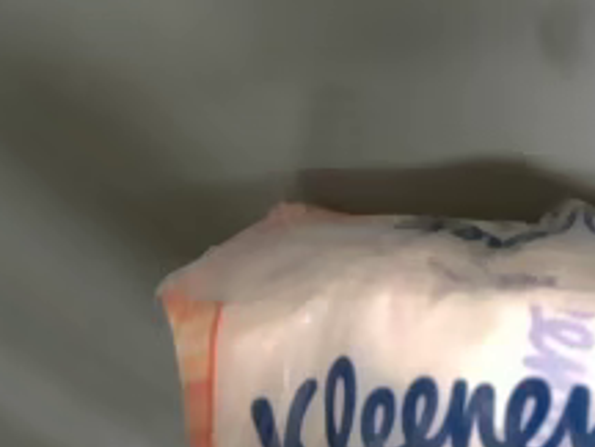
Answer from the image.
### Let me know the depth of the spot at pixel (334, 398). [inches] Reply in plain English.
The camera is 2.8 inches from the spot at pixel (334, 398).

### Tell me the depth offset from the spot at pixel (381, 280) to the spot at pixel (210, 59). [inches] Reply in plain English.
Just about 1.1 inches.

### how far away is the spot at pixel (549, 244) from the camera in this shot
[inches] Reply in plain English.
The camera is 2.9 inches from the spot at pixel (549, 244).

